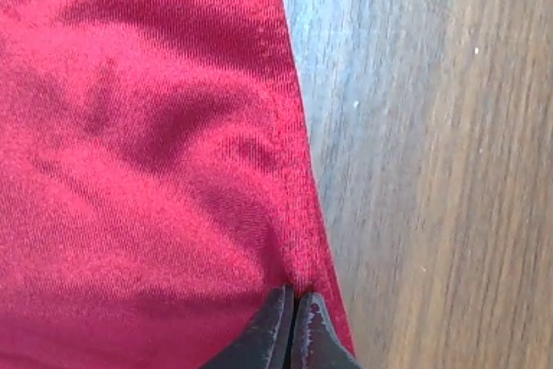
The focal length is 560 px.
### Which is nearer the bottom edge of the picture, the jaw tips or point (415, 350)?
Point (415, 350).

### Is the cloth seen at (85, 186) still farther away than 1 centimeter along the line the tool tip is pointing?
Yes.

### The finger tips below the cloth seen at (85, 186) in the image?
Yes.

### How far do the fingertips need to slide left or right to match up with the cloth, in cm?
Left: 6 centimeters.

